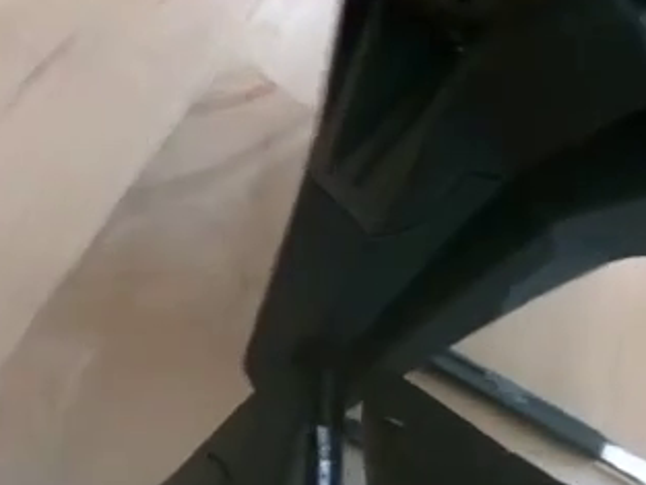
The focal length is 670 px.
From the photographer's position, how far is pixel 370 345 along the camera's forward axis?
113 mm

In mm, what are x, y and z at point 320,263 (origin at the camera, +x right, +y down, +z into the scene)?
(-1, 3, 108)

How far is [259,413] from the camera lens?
0.083m

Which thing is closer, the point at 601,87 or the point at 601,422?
the point at 601,87

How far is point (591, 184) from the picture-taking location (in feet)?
0.340

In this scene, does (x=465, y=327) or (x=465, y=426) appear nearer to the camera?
(x=465, y=426)

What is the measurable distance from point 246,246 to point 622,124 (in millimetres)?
78

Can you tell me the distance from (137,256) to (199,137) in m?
0.037

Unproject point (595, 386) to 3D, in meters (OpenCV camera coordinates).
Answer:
(0.077, 0.041, 0.193)

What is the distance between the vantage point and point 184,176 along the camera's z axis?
5.76 inches

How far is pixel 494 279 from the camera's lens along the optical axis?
0.108 metres

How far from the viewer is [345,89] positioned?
0.366 ft

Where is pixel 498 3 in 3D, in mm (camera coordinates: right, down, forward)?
(21, -29, 86)

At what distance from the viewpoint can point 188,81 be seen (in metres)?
0.161

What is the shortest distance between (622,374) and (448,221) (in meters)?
0.128

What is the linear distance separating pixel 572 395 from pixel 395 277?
10.2cm

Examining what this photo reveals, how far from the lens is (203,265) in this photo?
138 millimetres

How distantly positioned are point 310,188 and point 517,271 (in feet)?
0.118

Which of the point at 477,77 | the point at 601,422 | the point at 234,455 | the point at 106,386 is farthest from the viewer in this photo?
the point at 601,422

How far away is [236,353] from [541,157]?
0.222ft

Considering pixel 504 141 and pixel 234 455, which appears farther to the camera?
pixel 504 141

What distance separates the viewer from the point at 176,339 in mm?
126

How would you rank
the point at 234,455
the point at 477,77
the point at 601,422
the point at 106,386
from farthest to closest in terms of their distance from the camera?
the point at 601,422 > the point at 106,386 > the point at 477,77 > the point at 234,455
